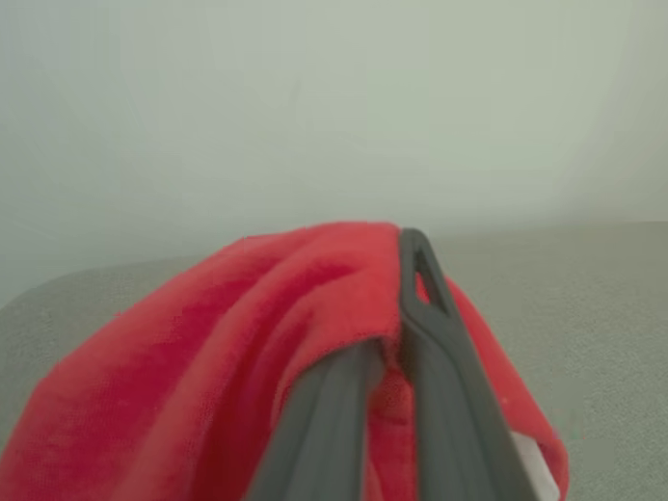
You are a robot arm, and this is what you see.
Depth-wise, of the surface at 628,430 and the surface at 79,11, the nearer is the surface at 628,430.
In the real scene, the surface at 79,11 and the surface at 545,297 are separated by 22.0 inches, point to point.
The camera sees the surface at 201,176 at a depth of 24.7 inches.
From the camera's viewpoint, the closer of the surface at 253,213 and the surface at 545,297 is the surface at 545,297.
